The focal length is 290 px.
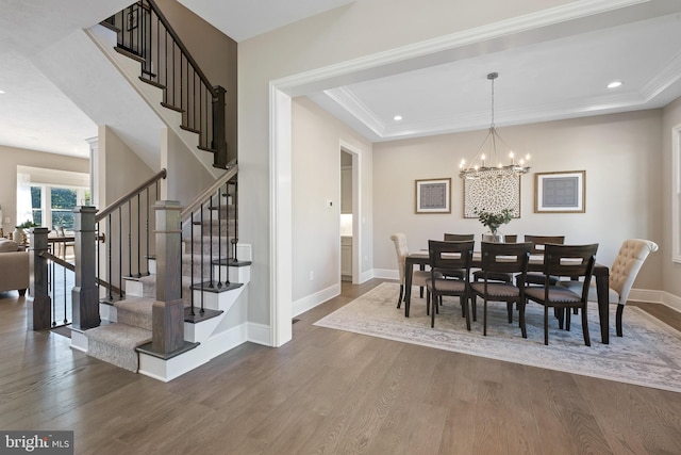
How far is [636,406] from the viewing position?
1851mm

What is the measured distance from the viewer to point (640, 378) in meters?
2.16

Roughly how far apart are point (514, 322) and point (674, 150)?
3299 mm

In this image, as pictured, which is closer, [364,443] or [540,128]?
[364,443]

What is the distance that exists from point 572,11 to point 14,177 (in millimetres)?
11264

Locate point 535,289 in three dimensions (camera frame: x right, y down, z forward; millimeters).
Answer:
(2000, 632, 3006)

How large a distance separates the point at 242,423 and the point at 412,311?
2.58 metres

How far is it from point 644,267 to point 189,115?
7058 millimetres

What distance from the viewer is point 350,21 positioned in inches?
93.1

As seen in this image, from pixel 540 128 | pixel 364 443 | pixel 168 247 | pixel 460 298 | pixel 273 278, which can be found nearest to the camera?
pixel 364 443

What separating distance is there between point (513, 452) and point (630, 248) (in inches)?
112

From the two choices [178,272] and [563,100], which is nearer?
[178,272]

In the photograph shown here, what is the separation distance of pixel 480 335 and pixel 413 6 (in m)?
2.99

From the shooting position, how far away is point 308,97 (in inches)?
157

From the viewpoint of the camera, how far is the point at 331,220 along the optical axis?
4.65 metres

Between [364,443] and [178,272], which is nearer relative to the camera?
[364,443]

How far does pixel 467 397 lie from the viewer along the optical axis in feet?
6.39

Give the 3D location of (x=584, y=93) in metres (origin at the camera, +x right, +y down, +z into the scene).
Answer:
(3.43, -1.88, 4.12)

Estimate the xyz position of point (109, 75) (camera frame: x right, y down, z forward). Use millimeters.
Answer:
(-2477, -1628, 3141)

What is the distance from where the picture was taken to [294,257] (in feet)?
12.5

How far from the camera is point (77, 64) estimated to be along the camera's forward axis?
3090 millimetres

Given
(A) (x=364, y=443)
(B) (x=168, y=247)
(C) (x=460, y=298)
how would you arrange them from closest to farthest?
(A) (x=364, y=443)
(B) (x=168, y=247)
(C) (x=460, y=298)

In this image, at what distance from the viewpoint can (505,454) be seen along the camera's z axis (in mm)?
1467
